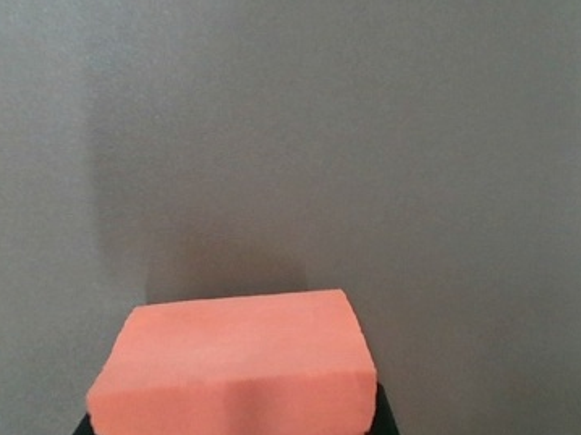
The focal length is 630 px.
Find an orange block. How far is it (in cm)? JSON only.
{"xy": [232, 406], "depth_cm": 12.4}
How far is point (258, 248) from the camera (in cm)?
19.2
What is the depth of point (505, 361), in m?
0.200
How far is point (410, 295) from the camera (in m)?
0.196
